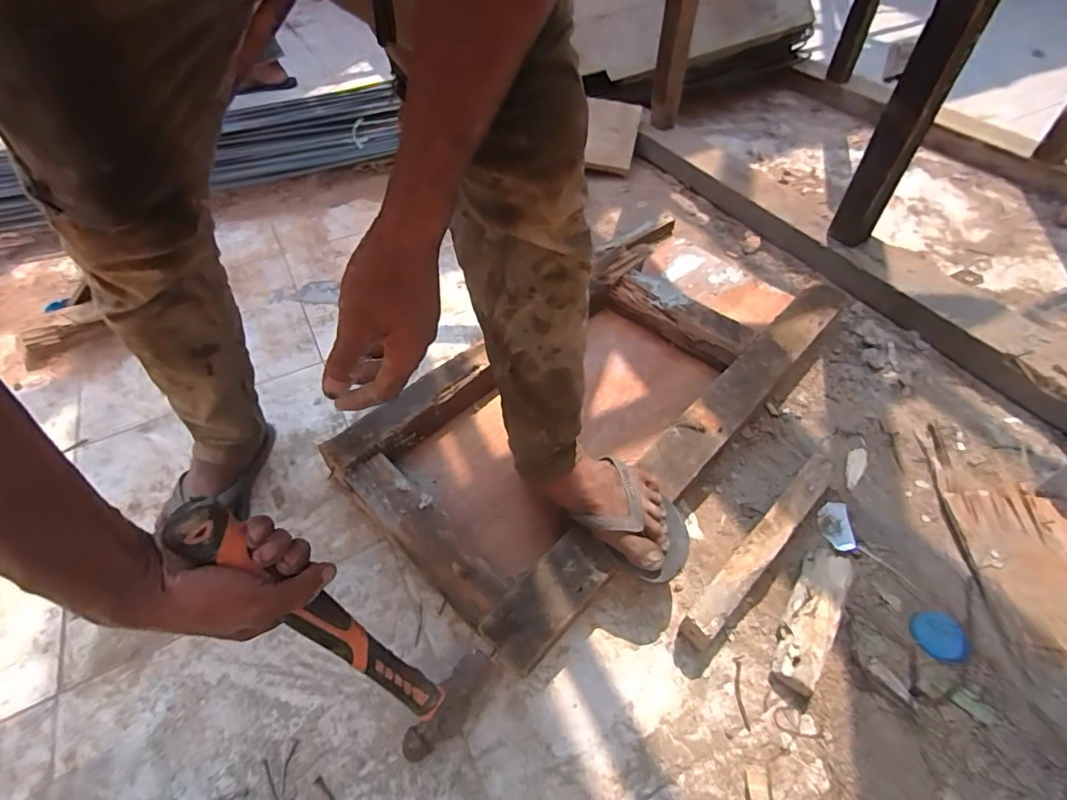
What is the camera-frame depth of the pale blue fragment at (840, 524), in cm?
70.2
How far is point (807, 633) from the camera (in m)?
0.585
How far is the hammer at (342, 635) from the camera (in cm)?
44.1
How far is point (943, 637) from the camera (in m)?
0.595
